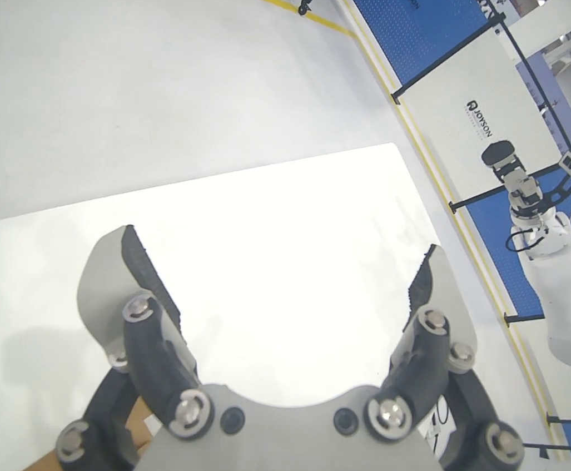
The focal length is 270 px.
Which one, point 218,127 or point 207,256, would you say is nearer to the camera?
point 207,256

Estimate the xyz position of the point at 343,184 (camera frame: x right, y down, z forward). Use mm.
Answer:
(124, -110, 568)

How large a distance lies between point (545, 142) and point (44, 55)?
136.69 inches

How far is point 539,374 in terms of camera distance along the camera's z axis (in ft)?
9.12

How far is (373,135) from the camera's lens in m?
2.27

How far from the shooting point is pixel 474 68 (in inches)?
94.50

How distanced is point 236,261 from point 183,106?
1.05 metres

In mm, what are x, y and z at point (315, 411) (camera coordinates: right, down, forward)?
(7, 40, 60)

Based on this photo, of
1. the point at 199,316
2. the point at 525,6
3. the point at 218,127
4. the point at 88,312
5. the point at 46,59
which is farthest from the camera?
the point at 525,6

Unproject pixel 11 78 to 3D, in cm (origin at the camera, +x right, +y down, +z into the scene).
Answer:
(-84.1, -48.0, 75.1)

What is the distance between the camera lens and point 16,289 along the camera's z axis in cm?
19.4

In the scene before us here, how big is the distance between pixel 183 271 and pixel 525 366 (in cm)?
407.3

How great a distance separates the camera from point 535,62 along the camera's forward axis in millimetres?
2310

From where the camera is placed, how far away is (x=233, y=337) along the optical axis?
300 mm

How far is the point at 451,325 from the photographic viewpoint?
3.32 inches

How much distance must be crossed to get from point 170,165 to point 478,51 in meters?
3.01

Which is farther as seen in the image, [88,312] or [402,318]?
[402,318]

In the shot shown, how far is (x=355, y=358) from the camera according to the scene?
1.423 feet

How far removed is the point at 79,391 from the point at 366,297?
1.435 feet

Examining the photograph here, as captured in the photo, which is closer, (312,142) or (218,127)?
(218,127)

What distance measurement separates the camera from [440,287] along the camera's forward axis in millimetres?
96

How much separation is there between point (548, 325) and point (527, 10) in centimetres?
381.0

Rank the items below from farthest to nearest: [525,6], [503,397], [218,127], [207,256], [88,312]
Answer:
[525,6] > [503,397] > [218,127] > [207,256] > [88,312]
